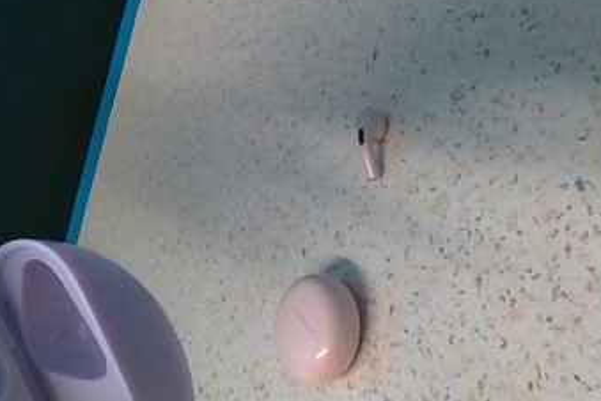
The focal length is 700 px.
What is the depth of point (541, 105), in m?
0.250
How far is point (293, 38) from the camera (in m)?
0.412
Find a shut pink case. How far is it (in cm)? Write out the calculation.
Location: (318, 329)
Endpoints: (318, 274), (318, 385)
Span in the image = 385 - 274 = 111 px
True span ≈ 4.9 cm
Distance from the camera = focal length * true span / span in the image = 700 * 4.9 / 111 = 30.9 cm
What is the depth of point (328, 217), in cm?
34.6
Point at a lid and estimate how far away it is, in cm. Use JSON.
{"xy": [100, 361], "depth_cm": 9.8}
